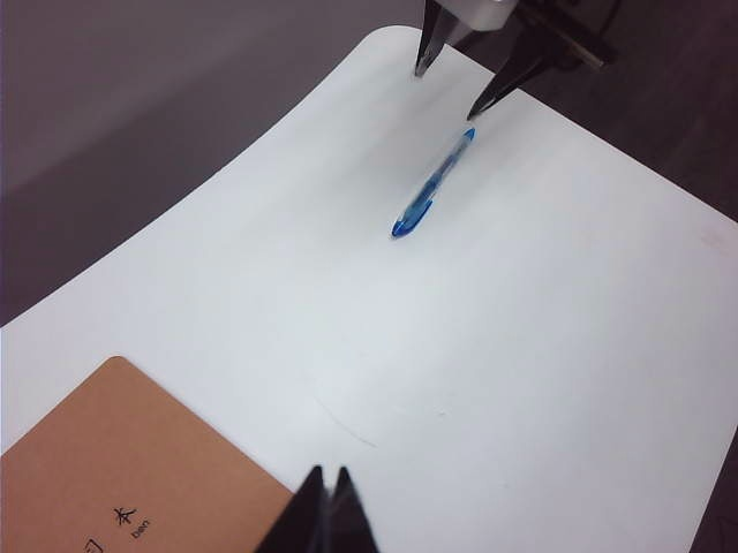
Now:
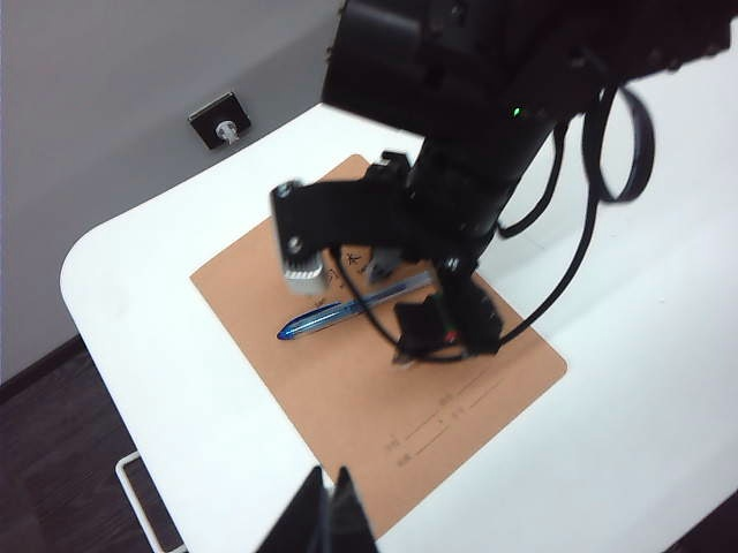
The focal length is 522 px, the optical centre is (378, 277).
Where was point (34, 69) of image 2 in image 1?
out of view
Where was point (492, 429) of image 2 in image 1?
out of view
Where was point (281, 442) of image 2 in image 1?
out of view
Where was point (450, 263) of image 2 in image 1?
moved
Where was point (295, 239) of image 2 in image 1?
moved
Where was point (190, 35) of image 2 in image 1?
out of view
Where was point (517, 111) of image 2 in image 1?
moved
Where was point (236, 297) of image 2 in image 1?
out of view
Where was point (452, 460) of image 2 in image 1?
out of view
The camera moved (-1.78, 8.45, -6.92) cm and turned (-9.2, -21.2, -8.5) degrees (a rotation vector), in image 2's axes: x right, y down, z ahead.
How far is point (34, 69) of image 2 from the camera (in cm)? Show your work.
Same point in image 1: out of view, so can't triangulate
Depth ≈ 65.3 cm
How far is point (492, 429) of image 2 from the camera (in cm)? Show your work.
Same point in image 1: out of view, so can't triangulate
Depth ≈ 36.3 cm
